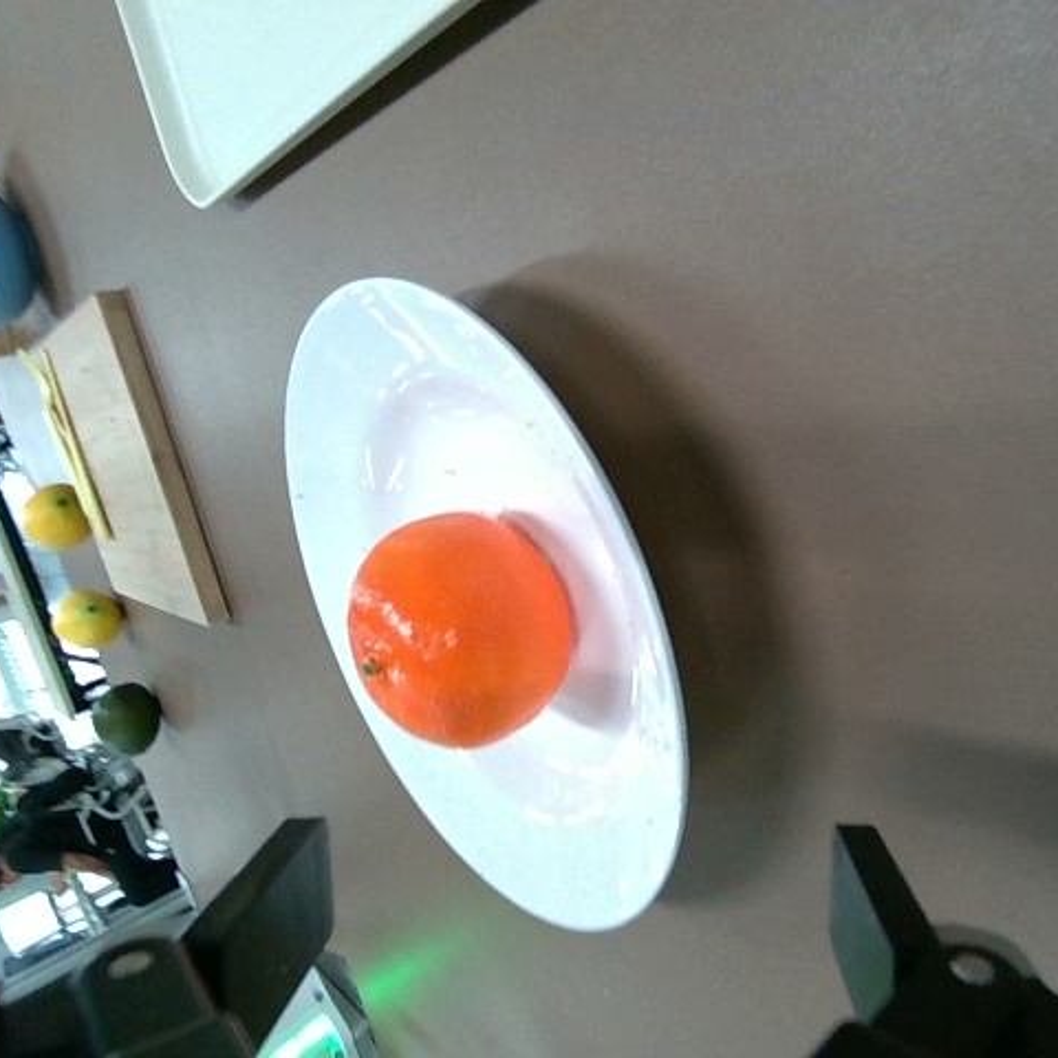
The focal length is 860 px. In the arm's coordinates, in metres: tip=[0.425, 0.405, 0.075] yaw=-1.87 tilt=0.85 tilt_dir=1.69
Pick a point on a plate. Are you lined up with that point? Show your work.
Plate: at (422, 417)
Going straight down, the gripper lands at: (830, 673)
Gap right in the picture ≈ -0.160 m
Gap up in the picture ≈ 0.037 m
Picture right, in the arm's axes = (cos(yaw), sin(yaw)) = (cos(-1.87), sin(-1.87)) = (-0.295, -0.956)
Picture up, in the arm's axes = (-sin(yaw), cos(yaw)) = (0.956, -0.295)
Move = gap right × picture right + gap up × picture up = -0.160 × (-0.295, -0.956) + 0.037 × (0.956, -0.295) = (0.083, 0.142) m
Target = tip + move = (0.425, 0.405) + (0.083, 0.142) = (0.508, 0.547) m
Length of the move = √(0.083² + 0.142²) = 0.164 m
Lined up (within 0.02 m)? 0.164 ≥ 0.02, so no
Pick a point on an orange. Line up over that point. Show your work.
Orange: at (459, 627)
Going straight down, the gripper lands at: (830, 673)
Gap right in the picture ≈ -0.096 m
Gap up in the picture ≈ -0.005 m (measured in the arm's xy plane; from this camera angle, the point appears above the landing spot)
Picture right, in the arm's axes = (cos(yaw), sin(yaw)) = (cos(-1.87), sin(-1.87)) = (-0.295, -0.956)
Picture up, in the arm's axes = (-sin(yaw), cos(yaw)) = (0.956, -0.295)
Move = gap right × picture right + gap up × picture up = -0.096 × (-0.295, -0.956) + (-0.005) × (0.956, -0.295) = (0.024, 0.093) m
Target = tip + move = (0.425, 0.405) + (0.024, 0.093) = (0.449, 0.498) m
Length of the move = √(0.024² + 0.093²) = 0.096 m
Lined up already (within 0.02 m)? 0.096 ≥ 0.02, so no
